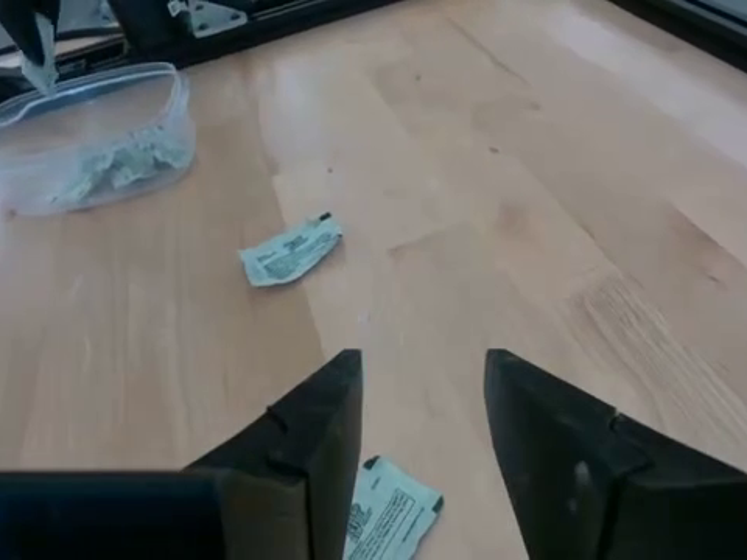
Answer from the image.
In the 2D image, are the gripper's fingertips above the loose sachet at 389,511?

Yes.

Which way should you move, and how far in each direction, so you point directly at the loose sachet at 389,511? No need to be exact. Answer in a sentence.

The move is 0 inches left and 3 inches down.

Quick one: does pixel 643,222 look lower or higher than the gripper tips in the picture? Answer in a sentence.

In the picture, pixel 643,222 appears higher than the gripper tips.

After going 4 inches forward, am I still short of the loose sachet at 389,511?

No.

